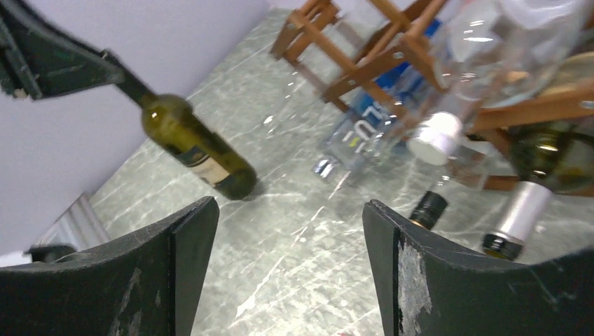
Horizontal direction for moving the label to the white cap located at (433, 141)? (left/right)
Right

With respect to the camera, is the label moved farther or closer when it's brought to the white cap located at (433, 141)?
Closer

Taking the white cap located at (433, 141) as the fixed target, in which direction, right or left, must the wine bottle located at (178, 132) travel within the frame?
Right

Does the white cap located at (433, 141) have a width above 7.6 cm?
No

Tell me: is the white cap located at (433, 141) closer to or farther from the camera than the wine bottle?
Closer

